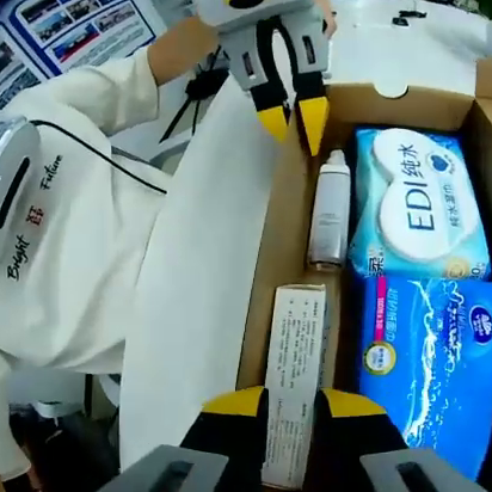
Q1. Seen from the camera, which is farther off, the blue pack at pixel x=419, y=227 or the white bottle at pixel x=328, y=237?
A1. It would be the white bottle.

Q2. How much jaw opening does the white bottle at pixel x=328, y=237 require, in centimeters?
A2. About 2.7 cm, judging by the image.

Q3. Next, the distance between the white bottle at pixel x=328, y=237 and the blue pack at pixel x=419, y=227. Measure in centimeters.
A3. They're about 6.7 cm apart.

